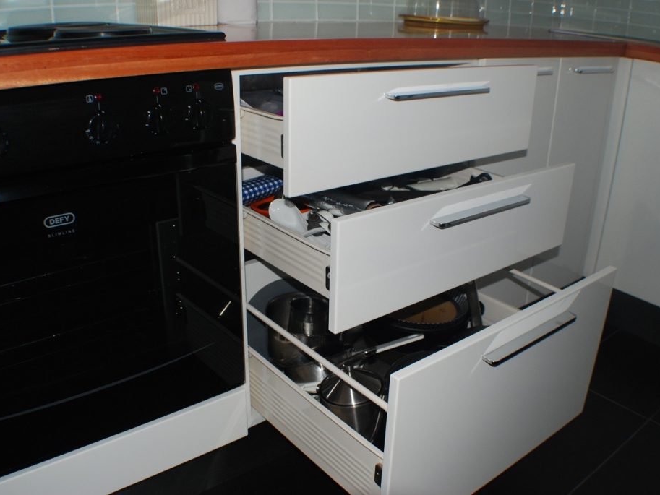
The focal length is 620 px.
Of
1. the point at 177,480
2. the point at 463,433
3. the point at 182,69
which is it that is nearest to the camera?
the point at 182,69

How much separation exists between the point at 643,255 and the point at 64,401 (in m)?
1.51

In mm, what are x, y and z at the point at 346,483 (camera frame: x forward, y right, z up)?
(1060, 28, -401)

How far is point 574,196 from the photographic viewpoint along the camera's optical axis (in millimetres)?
1743

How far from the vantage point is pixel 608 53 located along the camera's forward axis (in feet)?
5.22

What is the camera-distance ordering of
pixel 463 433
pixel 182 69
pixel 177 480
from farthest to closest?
pixel 177 480 → pixel 463 433 → pixel 182 69

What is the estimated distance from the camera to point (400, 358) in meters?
1.22

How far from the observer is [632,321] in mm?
1835

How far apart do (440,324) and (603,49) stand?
2.85 feet

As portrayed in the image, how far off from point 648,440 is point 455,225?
0.77 m

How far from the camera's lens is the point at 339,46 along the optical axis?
1.04m

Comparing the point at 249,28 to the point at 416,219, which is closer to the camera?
the point at 416,219

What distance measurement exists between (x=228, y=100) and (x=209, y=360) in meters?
0.44

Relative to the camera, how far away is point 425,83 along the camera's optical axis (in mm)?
1087

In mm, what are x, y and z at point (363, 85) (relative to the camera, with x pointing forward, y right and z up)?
(988, 53, 256)

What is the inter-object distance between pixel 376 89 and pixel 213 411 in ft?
2.07

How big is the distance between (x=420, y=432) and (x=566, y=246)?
1.06 m

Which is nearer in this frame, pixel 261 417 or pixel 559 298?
pixel 559 298

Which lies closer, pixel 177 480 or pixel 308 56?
pixel 308 56

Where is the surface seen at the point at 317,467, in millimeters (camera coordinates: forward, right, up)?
(1280, -25, -450)

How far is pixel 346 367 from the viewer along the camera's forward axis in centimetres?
116

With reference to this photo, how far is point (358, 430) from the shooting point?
1.10 meters

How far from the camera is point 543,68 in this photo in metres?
1.45
